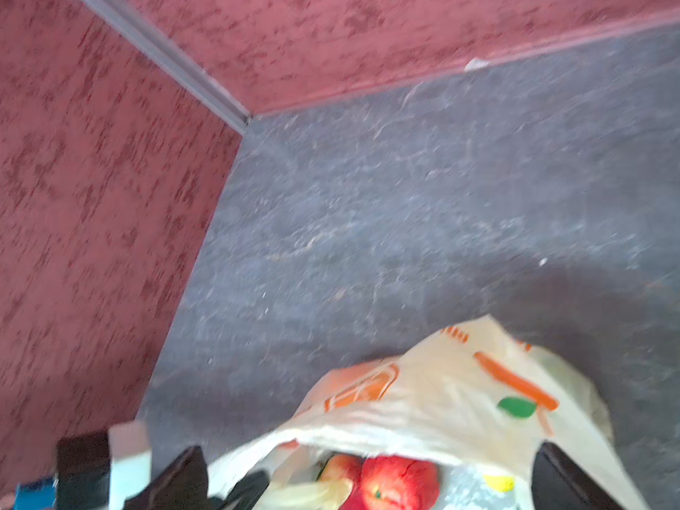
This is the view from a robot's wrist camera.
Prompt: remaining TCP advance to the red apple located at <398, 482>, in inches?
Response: About 6.3in along the axis.

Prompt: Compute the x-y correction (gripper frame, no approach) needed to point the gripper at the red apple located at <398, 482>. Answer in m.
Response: The gripper should go 0.034m to the right and 0.250m down.

